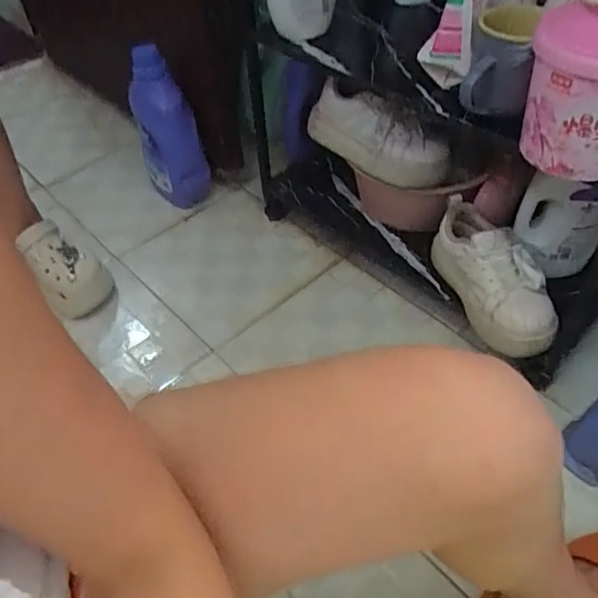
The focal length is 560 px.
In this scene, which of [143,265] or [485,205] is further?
[143,265]

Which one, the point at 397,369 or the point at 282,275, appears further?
the point at 282,275

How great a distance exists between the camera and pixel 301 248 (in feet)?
3.428

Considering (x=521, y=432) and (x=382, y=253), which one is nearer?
(x=521, y=432)

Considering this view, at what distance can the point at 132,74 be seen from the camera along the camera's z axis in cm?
98.0

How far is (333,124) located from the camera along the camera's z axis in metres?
0.869

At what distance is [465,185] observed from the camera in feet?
2.832

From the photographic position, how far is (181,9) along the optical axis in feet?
3.071

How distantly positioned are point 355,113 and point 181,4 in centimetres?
35.7

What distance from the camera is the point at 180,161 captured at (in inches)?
40.83

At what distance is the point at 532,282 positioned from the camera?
731 mm

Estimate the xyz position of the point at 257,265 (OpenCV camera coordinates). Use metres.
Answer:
(-0.075, -0.060, 0.992)

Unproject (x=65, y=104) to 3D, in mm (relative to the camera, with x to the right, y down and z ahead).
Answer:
(-581, -484, 1385)

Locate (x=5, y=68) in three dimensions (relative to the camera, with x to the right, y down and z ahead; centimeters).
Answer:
(-77.9, -61.2, 147.5)

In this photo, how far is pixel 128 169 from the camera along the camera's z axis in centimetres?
116.6

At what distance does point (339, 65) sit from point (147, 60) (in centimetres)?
36.7

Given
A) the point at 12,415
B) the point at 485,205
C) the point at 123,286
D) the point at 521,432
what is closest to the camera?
the point at 12,415

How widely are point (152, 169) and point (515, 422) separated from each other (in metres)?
0.941

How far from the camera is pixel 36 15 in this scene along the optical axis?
1327 millimetres

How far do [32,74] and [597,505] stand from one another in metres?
1.553

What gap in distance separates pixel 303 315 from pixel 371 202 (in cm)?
22.8

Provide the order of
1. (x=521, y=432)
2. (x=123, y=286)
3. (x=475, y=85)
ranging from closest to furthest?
(x=521, y=432) → (x=475, y=85) → (x=123, y=286)

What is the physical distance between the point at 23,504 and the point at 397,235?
784 millimetres
